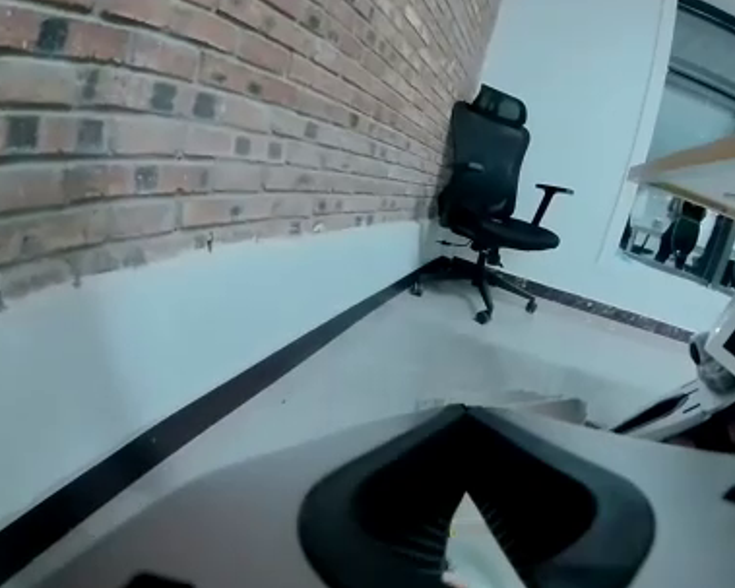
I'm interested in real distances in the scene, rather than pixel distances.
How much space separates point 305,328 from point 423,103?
3.153ft

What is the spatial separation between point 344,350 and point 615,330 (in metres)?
1.52

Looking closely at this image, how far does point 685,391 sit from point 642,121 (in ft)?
6.37

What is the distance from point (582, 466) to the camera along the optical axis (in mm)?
55

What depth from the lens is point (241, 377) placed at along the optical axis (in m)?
0.68

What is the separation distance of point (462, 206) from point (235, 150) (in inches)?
47.45

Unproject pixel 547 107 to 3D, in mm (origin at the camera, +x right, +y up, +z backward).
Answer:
(1007, 1128, -1307)

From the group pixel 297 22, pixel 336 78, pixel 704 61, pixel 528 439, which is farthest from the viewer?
pixel 704 61

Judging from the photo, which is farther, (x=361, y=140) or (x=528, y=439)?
(x=361, y=140)

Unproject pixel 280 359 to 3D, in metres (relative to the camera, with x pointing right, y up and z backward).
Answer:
(-0.229, -0.170, -0.788)

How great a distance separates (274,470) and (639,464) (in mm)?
96

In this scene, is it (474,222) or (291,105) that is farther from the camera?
(474,222)

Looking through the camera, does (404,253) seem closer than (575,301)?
Yes

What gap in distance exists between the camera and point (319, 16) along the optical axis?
19.71 inches

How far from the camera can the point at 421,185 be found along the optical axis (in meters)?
1.34

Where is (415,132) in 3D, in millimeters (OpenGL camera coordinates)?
(168, 656, -1088)

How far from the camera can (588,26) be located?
100.5 cm

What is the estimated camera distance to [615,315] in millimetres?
1435

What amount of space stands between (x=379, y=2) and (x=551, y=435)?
977 mm

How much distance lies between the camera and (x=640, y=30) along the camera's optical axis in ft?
2.73

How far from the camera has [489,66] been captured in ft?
4.63

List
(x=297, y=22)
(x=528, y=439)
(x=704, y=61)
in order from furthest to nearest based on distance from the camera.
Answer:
(x=704, y=61) → (x=297, y=22) → (x=528, y=439)

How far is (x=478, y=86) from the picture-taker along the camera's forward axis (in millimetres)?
1478
